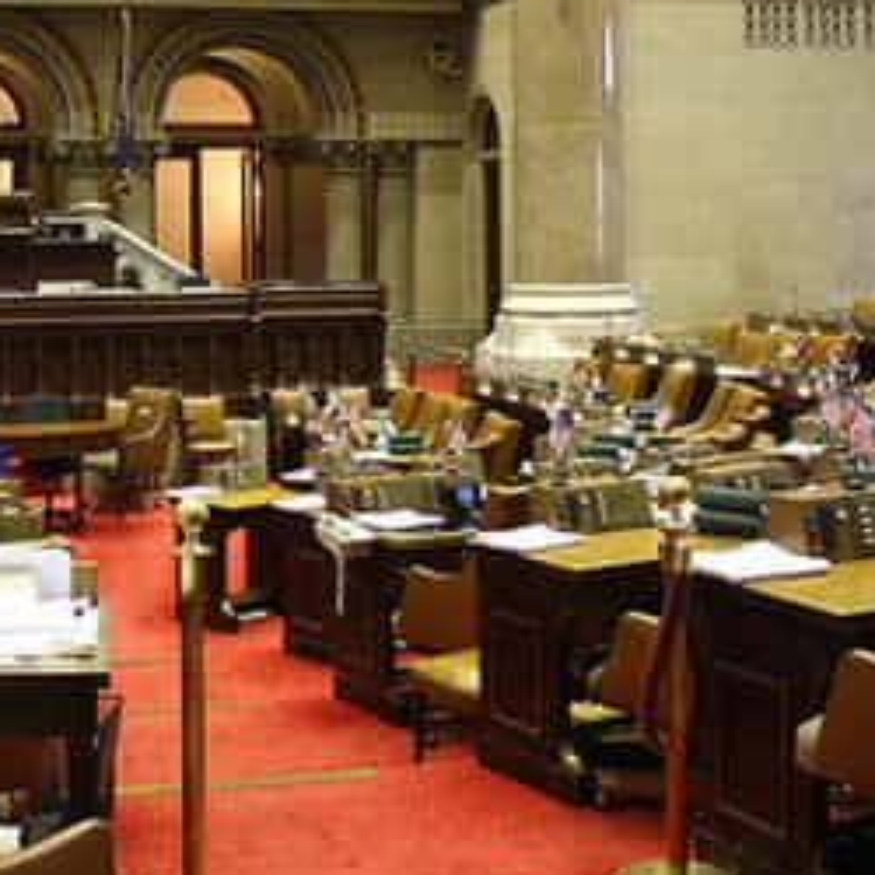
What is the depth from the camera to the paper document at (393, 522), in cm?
678.9
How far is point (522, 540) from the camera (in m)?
5.730
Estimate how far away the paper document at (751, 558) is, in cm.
480.1
